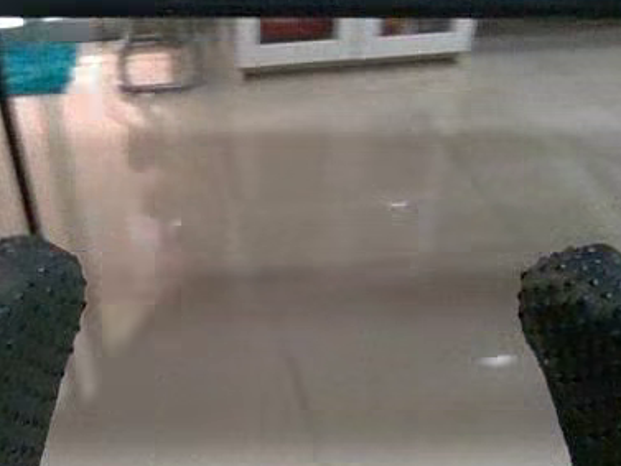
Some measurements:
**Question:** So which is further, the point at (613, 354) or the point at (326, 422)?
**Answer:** The point at (326, 422)

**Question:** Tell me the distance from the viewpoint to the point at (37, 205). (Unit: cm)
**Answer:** 119.7 cm

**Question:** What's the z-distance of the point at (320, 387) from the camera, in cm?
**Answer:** 92.4 cm

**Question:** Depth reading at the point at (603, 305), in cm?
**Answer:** 8.3 cm

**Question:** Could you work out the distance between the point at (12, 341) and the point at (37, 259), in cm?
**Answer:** 1.8 cm

